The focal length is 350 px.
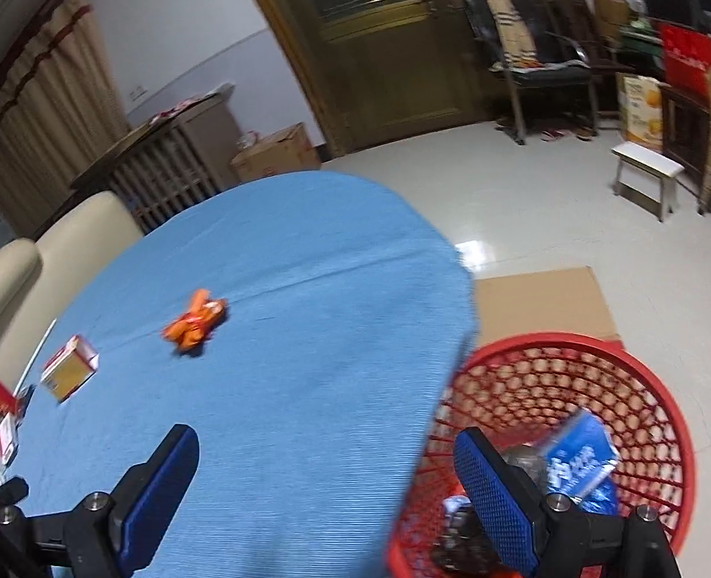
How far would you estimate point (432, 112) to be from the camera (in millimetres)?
2327

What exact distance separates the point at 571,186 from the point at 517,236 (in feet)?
1.646

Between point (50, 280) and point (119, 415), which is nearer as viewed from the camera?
point (119, 415)

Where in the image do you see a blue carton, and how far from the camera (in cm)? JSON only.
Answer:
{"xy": [581, 461], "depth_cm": 20.7}

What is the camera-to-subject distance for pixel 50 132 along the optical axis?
2.123 m

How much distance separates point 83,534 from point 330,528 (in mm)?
147

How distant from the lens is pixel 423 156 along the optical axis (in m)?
2.099

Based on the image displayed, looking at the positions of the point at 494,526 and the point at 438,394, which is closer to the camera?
the point at 494,526

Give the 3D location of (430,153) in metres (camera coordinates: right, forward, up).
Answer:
(0.485, 2.098, 0.863)

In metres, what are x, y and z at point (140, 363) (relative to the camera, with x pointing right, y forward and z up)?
(-0.244, 0.343, -0.080)

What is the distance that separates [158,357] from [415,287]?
0.918 ft

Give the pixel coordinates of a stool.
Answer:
(649, 159)

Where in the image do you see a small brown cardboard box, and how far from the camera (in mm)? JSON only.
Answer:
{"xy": [68, 368], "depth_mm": 345}

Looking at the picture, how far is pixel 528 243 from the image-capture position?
120.9 centimetres

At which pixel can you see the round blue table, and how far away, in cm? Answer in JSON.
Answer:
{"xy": [294, 361], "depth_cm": 26.7}

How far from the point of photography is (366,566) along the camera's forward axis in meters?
0.145

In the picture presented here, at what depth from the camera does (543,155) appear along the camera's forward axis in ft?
5.464

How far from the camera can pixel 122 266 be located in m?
0.652

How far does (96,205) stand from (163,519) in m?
1.115

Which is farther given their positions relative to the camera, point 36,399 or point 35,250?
point 35,250

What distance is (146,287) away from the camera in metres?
0.502

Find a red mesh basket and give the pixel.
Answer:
(621, 384)

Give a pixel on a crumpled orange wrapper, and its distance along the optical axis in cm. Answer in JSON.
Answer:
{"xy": [196, 328], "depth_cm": 32.0}
